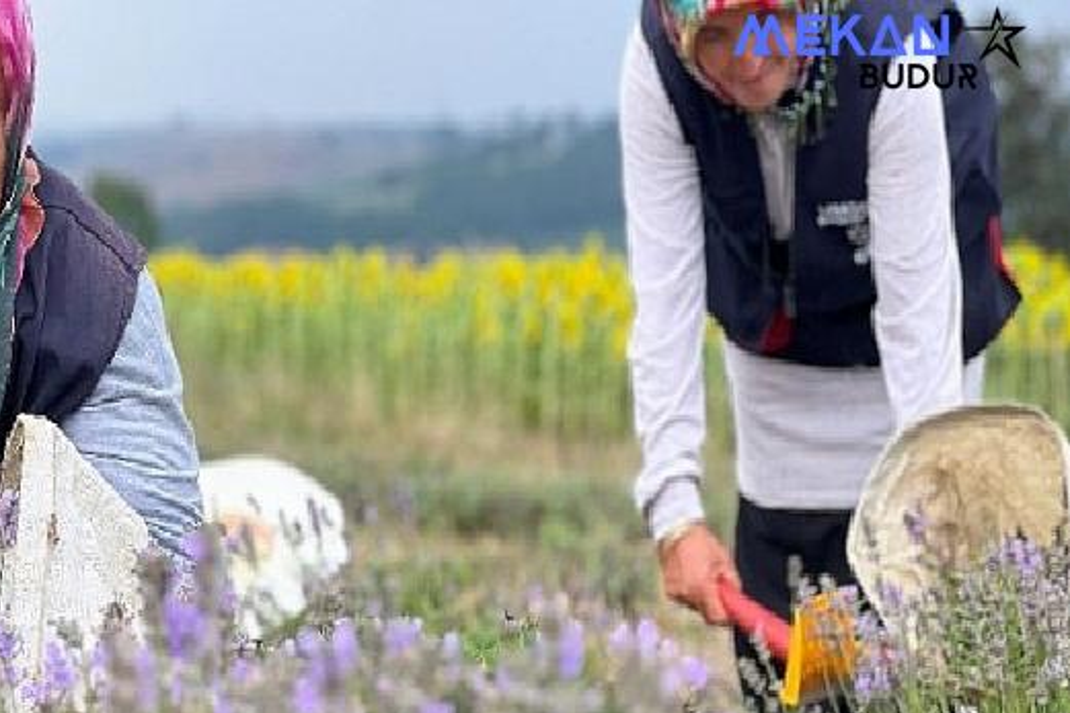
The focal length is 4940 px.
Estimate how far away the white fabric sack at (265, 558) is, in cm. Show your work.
Opposite edges: (257, 454), (257, 639)
Real span: about 19.5 cm
Span in pixels = 639 - 454 = 185 px
Depth = focal length * real span / span in pixels = 4940 * 19.5 / 185 = 520.7 cm
